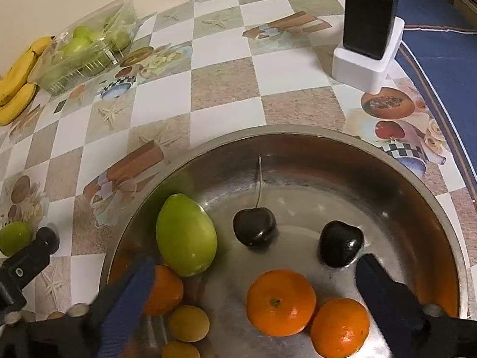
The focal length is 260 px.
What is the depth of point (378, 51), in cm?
17.7
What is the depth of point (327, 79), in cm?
22.3
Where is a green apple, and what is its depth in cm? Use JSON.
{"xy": [185, 230], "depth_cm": 15.1}
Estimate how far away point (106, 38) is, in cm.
26.0
